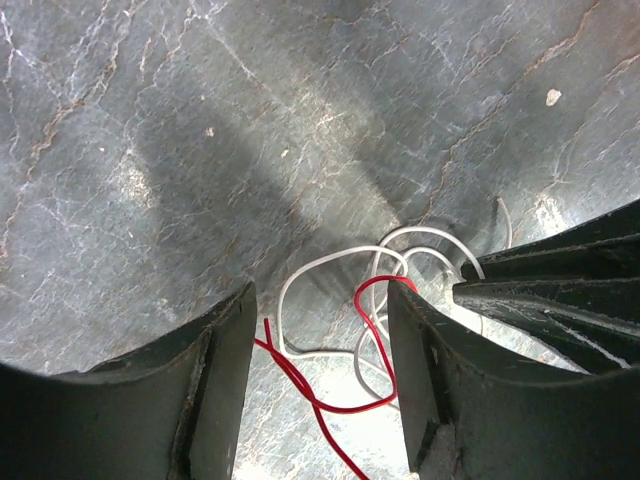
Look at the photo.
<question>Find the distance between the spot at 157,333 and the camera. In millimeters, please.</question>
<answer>148mm</answer>
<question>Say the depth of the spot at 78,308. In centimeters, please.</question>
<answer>13.7cm</answer>
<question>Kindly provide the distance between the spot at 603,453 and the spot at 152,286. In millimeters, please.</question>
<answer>137mm</answer>
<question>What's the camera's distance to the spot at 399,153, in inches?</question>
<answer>5.9in</answer>
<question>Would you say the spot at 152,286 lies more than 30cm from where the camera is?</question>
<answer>No</answer>
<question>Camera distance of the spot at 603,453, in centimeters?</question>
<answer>3.9cm</answer>
